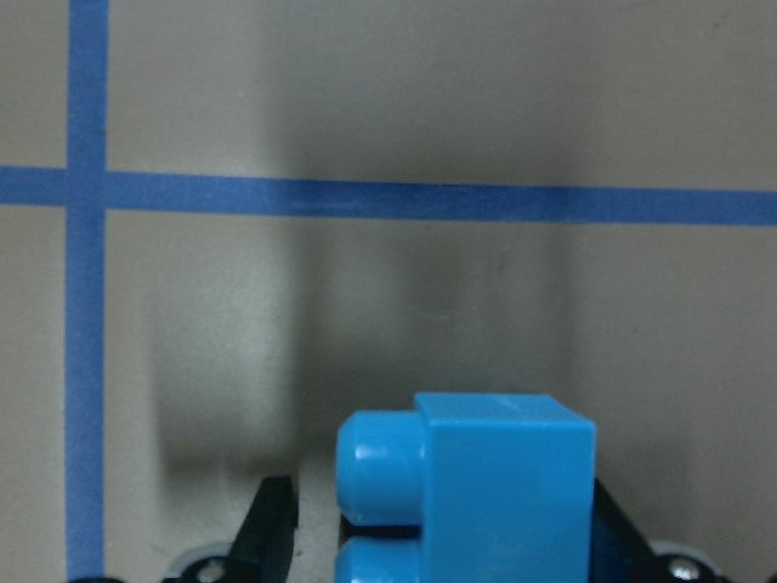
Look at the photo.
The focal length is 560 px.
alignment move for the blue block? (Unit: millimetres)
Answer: right 9; up 22
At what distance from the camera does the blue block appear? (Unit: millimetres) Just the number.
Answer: 123
